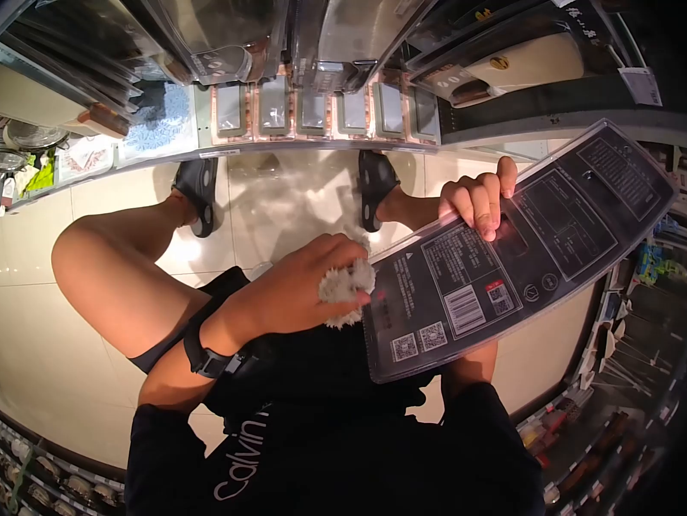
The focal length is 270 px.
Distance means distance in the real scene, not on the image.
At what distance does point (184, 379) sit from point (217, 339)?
0.079 metres

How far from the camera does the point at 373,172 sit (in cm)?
66.1

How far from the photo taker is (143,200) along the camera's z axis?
587 millimetres

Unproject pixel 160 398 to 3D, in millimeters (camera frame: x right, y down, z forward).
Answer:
(-205, 164, 218)

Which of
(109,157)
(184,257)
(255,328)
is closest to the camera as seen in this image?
(255,328)

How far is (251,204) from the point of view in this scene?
69.2 centimetres

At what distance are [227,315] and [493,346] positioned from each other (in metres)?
0.337

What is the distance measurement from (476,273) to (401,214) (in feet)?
1.569

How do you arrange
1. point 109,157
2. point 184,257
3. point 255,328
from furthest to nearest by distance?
point 184,257, point 109,157, point 255,328

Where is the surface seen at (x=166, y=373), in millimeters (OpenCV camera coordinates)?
(-197, 133, 230)

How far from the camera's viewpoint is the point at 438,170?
80.9cm

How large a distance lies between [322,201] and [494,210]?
57.6 centimetres

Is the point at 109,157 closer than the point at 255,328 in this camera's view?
No

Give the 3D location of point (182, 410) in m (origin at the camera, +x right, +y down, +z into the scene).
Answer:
(-0.195, 0.192, 0.244)

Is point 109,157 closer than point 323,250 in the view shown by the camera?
No

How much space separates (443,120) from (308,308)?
847 millimetres

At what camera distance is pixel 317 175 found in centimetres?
72.0

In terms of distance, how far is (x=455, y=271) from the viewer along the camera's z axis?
0.717 feet

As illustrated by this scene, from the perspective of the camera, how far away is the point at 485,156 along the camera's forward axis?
744 mm

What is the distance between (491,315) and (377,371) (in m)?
0.106

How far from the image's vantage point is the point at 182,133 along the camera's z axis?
0.442 meters

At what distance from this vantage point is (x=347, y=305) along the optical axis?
23.2 cm
